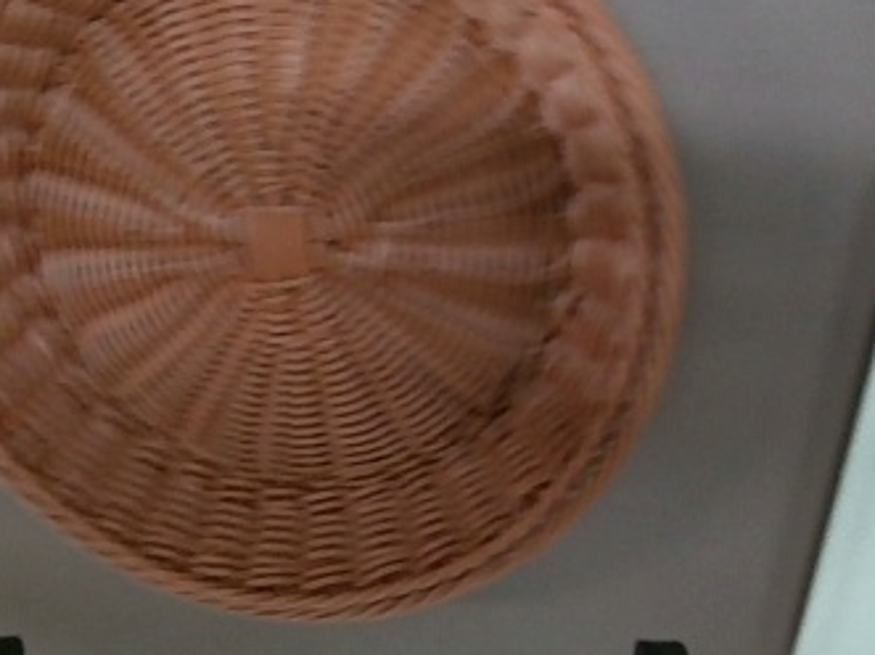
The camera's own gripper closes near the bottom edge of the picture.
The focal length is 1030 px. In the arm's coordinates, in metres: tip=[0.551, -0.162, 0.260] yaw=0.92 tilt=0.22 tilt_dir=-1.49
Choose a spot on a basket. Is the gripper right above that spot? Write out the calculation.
Basket: at (281, 196)
Going straight down, the gripper lands at: (480, 268)
Offset right in the image ≈ -0.078 m
Offset up in the image ≈ 0.026 m
Image right, in the arm's axes = (cos(yaw), sin(yaw)) = (cos(0.92), sin(0.92)) = (0.606, 0.796)
Image up, in the arm's axes = (-sin(yaw), cos(yaw)) = (-0.796, 0.606)
Move = offset right × image right + offset up × image up = -0.078 × (0.606, 0.796) + 0.026 × (-0.796, 0.606) = (-0.068, -0.046) m
New position = tip + move = (0.551, -0.162) + (-0.068, -0.046) = (0.483, -0.208) m
Distance to move = √((-0.068)² + (-0.046)²) = 0.082 m
Lined up (within 0.02 m)? 0.082 ≥ 0.02, so no
